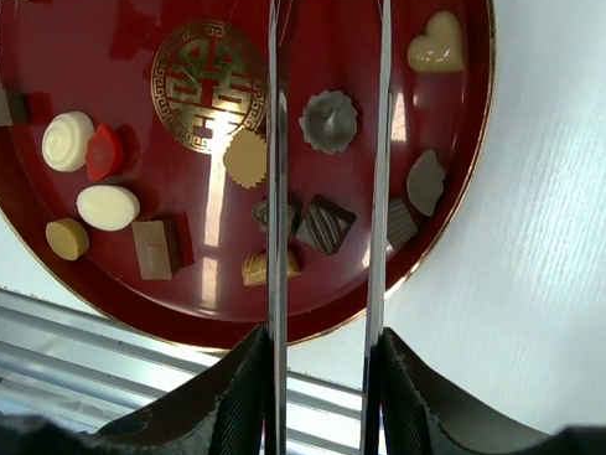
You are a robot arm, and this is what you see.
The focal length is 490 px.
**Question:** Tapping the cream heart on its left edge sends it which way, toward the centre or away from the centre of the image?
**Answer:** Away from the centre

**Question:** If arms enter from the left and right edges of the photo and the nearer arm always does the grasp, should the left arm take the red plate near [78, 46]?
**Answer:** Yes

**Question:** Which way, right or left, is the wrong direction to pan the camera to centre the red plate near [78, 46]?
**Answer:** Right

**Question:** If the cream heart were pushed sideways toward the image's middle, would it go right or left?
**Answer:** Left

